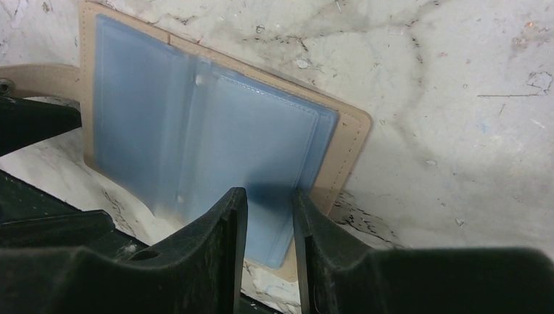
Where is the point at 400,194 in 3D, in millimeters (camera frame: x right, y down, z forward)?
(54, 16, 135)

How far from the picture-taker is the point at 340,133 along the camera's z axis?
0.135 metres

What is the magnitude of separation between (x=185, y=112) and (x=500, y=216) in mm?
147

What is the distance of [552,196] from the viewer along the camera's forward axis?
4.41 inches

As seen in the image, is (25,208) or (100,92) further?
(25,208)

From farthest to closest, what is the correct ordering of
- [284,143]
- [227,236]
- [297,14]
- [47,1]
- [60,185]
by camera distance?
1. [60,185]
2. [47,1]
3. [284,143]
4. [297,14]
5. [227,236]

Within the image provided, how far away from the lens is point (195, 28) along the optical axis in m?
0.145

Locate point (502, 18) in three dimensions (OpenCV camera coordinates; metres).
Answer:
(0.072, -0.044, 0.099)

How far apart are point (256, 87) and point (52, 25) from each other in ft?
0.444

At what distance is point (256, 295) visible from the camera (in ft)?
0.659

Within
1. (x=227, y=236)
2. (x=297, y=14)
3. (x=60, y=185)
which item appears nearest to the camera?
(x=227, y=236)

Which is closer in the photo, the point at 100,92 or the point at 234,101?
the point at 234,101

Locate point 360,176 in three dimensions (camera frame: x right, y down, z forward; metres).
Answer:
(0.037, 0.009, 0.140)

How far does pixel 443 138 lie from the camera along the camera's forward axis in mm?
120

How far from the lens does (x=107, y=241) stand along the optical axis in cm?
24.9

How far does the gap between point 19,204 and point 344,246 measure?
32.8 centimetres

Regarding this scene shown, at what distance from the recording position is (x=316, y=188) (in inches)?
5.83

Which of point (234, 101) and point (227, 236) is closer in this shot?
point (227, 236)

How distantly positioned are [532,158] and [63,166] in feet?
0.915

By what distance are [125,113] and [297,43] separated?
0.108 metres

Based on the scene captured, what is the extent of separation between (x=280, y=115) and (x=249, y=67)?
0.026m

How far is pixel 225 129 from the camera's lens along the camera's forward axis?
0.155m

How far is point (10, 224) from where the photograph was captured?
0.423 feet
